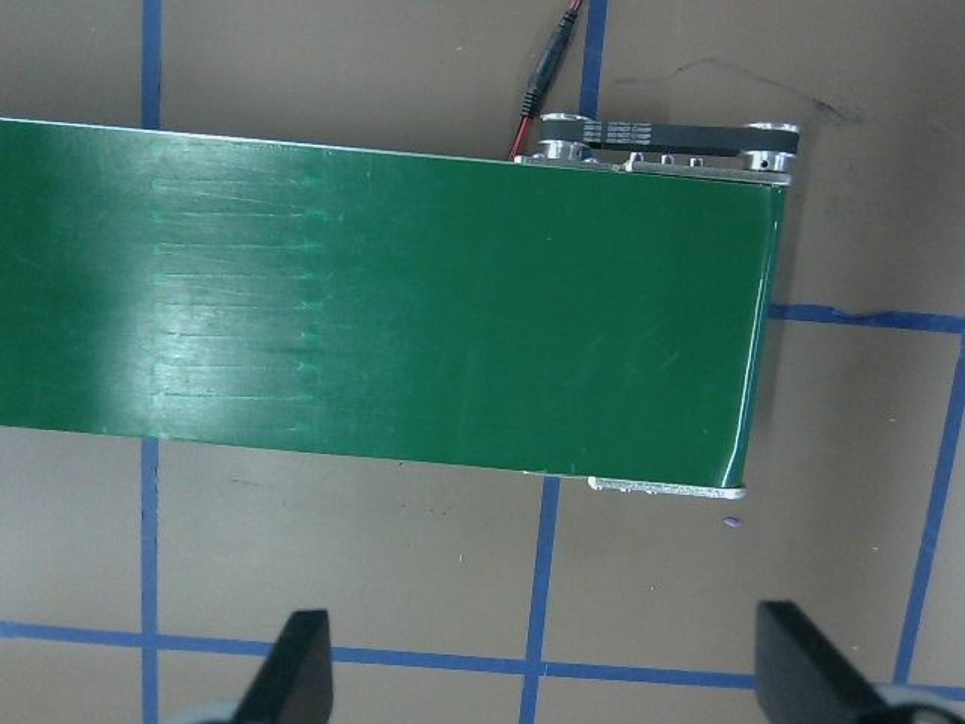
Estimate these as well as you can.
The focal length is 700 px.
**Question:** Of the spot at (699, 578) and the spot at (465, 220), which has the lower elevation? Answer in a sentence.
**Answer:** The spot at (699, 578) is lower.

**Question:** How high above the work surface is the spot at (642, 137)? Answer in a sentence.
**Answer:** Its height is 5.0 cm.

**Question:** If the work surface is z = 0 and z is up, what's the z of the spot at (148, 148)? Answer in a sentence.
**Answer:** It's 6.4 cm up.

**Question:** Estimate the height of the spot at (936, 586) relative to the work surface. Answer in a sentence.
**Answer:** It's 0.0 cm up.

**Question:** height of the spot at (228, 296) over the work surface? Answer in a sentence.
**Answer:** Its height is 6.3 cm.

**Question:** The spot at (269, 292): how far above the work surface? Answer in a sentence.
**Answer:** Its height is 6.3 cm.

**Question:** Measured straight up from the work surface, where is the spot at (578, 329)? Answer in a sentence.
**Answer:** Its height is 6.5 cm.

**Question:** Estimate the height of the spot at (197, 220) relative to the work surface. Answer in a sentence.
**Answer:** It's 6.3 cm up.

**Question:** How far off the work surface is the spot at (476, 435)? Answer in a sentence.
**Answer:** Its height is 6.6 cm.

